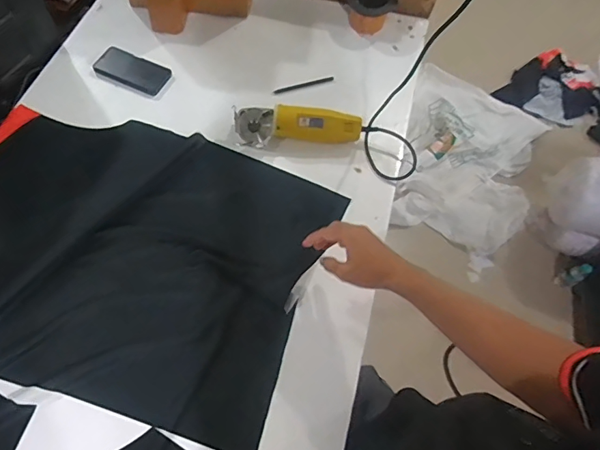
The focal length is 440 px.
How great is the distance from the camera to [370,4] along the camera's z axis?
3.522ft

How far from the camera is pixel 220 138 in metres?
0.874

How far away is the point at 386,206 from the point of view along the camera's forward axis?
84.9cm

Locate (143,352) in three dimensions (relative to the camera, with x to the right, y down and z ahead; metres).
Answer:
(-0.249, 0.201, 0.663)

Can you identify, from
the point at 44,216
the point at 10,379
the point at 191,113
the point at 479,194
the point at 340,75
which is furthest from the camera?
the point at 479,194

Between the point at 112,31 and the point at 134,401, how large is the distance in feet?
2.706

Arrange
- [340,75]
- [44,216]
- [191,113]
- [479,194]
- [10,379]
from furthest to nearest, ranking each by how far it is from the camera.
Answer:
[479,194] → [340,75] → [191,113] → [44,216] → [10,379]

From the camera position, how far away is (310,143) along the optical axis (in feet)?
2.853

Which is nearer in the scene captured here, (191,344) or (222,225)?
(191,344)

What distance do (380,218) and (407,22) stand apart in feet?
1.797

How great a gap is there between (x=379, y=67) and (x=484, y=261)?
37.25 inches

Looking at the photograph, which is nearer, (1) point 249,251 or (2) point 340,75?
(1) point 249,251

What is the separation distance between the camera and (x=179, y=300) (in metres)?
0.714

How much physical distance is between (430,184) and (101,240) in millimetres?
1357

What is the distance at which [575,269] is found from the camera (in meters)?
1.625

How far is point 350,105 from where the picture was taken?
973 mm

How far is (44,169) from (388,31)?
83.4 cm

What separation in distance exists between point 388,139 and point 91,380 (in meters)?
0.678

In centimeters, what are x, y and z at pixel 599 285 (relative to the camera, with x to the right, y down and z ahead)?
(93.0, 19.1, 159.3)

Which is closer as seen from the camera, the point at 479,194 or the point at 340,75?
the point at 340,75

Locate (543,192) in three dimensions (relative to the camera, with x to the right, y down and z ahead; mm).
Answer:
(798, -111, 1656)

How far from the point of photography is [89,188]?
0.796 meters

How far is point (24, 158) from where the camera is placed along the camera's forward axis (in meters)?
0.780
